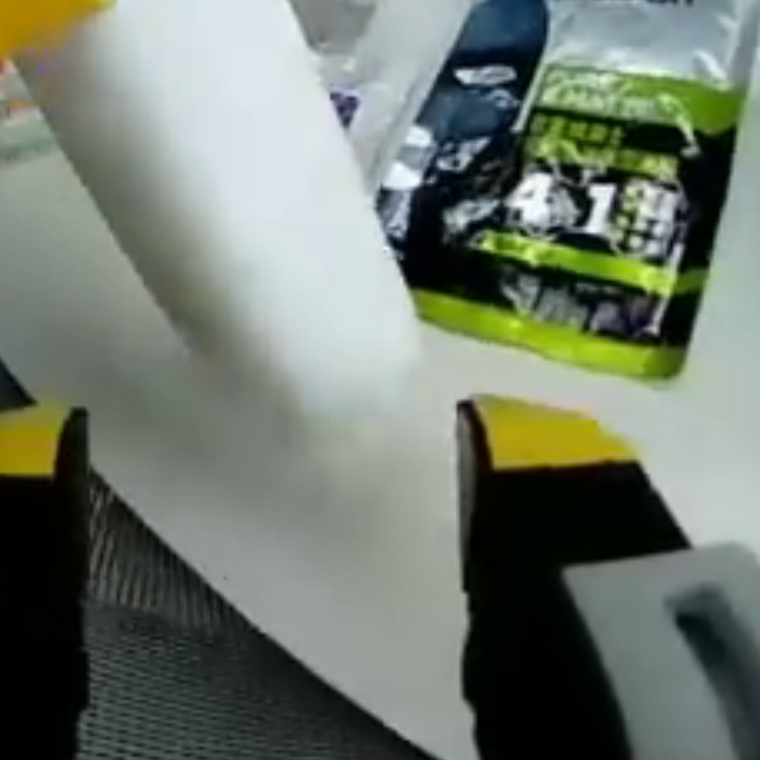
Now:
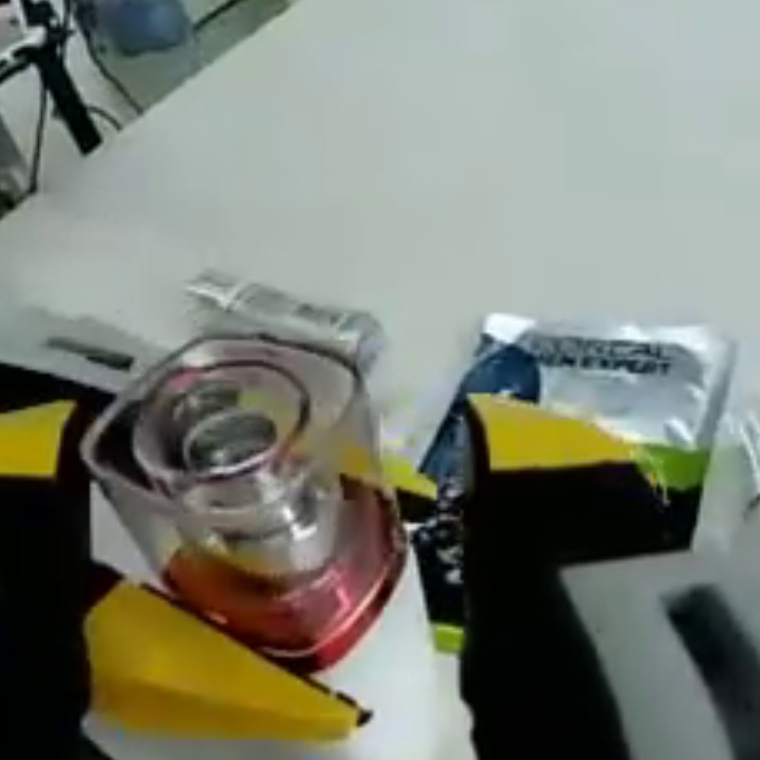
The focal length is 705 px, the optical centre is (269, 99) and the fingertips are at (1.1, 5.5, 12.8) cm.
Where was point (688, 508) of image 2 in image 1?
[720, 162]
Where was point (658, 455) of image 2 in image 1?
[683, 92]
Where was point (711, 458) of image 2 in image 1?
[746, 97]
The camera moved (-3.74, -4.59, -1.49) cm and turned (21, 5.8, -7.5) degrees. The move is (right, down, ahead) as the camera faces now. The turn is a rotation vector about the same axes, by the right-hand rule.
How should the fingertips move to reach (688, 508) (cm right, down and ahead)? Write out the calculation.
In image 1: (720, 162)
Lens distortion: too large to triangulate
Depth ~ 17.8 cm
Right of the camera ~ 14.3 cm
Down from the camera ~ 14.0 cm
Offset = (right, down, depth) - fingertips = (14.3, 14.0, 17.8) - (1.1, 5.5, 12.8) = (13.2, 8.5, 5.0) cm
Between the fingers? no
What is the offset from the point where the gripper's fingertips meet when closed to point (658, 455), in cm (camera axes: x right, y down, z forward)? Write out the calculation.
In image 1: (683, 92)
Lens distortion: too large to triangulate
Depth ~ 20.3 cm
Right of the camera ~ 14.1 cm
Down from the camera ~ 12.9 cm
Offset = (right, down, depth) - fingertips = (14.1, 12.9, 20.3) - (1.1, 5.5, 12.8) = (13.0, 7.4, 7.5) cm
Between the fingers? no
